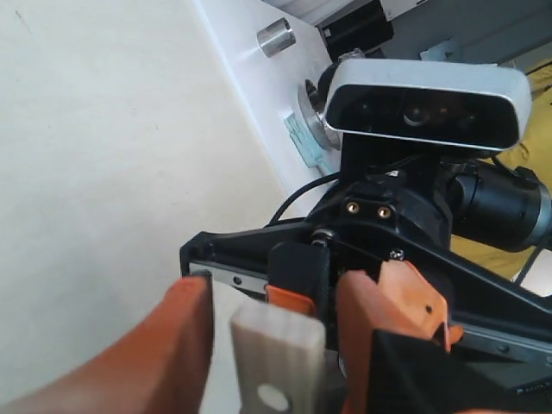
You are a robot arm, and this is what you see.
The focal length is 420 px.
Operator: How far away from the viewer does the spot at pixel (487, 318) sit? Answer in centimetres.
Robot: Depth: 16.2 centimetres.
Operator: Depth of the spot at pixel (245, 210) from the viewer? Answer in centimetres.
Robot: That's 63.9 centimetres.
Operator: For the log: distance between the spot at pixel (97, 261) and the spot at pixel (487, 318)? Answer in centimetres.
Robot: Around 30.2 centimetres.
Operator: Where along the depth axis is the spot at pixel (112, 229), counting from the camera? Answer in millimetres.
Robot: Maybe 389 millimetres.
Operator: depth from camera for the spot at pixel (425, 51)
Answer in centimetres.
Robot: Approximately 438.2 centimetres.
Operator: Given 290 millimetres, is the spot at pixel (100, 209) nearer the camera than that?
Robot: No.
